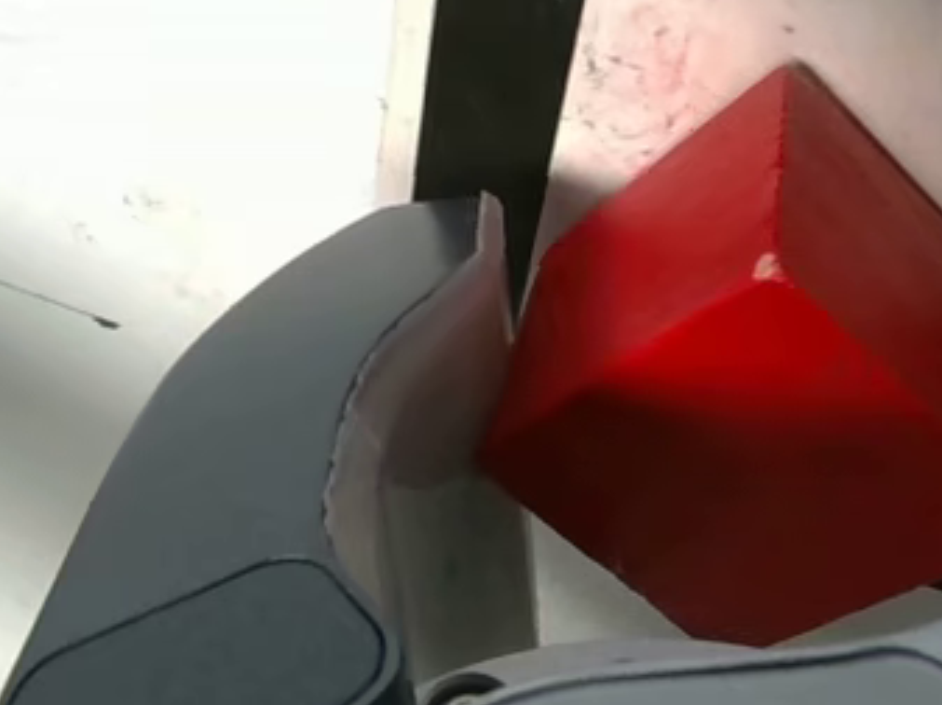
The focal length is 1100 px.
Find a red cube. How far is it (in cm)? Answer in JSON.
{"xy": [758, 409], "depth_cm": 10.1}
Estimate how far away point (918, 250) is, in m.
0.116
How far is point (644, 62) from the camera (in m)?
0.130
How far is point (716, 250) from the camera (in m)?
0.101
